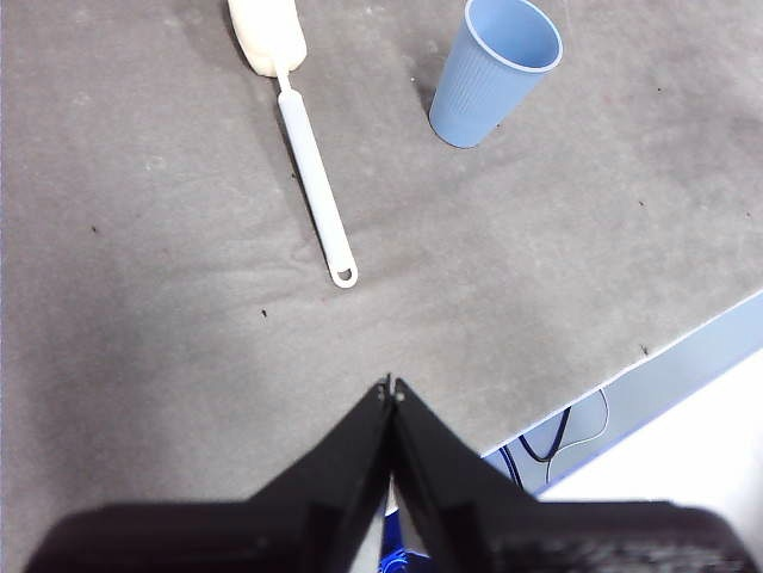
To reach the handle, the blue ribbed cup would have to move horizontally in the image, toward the left.
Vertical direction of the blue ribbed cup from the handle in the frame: up
